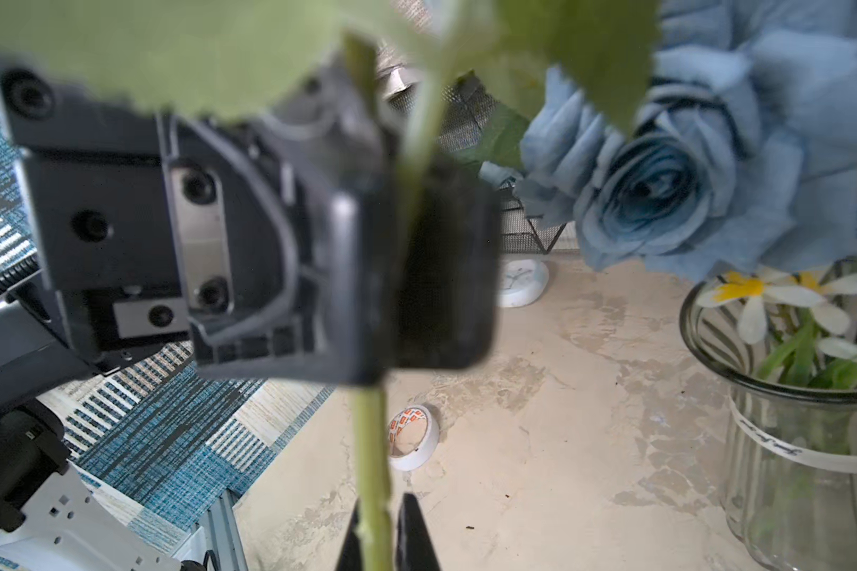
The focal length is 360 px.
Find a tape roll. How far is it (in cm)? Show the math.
Location: (408, 461)
Edge pixels: (413, 405), (413, 469)
Span in pixels = 469 − 405 = 64 px
True span ≈ 9.3 cm
Distance = focal length × true span / span in pixels = 360 × 9.3 / 64 = 52.3 cm
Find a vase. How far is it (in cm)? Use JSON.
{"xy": [819, 490], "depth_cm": 19.6}
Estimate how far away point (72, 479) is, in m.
0.33
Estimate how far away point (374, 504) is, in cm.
7.0
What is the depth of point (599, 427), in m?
0.41
